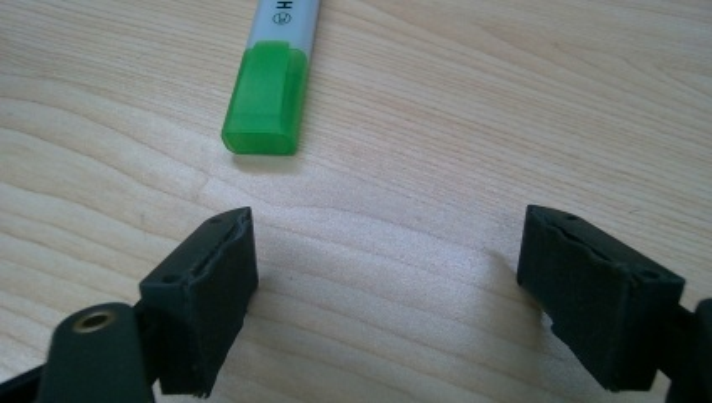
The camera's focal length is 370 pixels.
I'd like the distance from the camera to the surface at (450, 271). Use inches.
Roughly 4.3 inches from the viewpoint.
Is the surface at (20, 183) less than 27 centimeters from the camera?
yes
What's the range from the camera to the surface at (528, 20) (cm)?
16.6 centimeters from the camera.
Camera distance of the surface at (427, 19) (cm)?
16.6 centimeters, roughly.
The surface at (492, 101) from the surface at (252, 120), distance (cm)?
Straight line: 9.1 centimeters.
